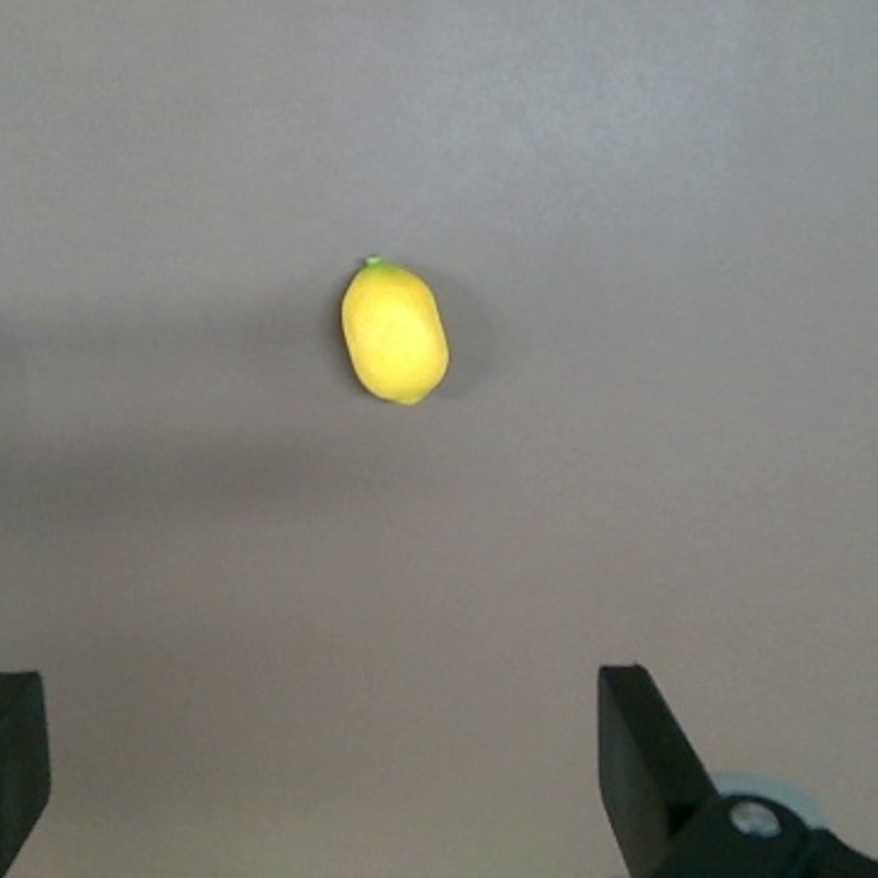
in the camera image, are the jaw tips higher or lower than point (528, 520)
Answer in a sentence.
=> The jaw tips are lower in the camera image.
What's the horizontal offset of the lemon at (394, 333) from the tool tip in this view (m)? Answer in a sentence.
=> The left-right offset of the lemon at (394, 333) with respect to the end effector is 0.019 metres right.
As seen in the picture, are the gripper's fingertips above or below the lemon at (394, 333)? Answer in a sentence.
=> The gripper's fingertips appear below the lemon at (394, 333) in the picture.
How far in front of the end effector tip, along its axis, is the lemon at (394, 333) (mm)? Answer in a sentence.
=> Along where the gripper points, the separation between its tips and the lemon at (394, 333) is 388 millimetres.
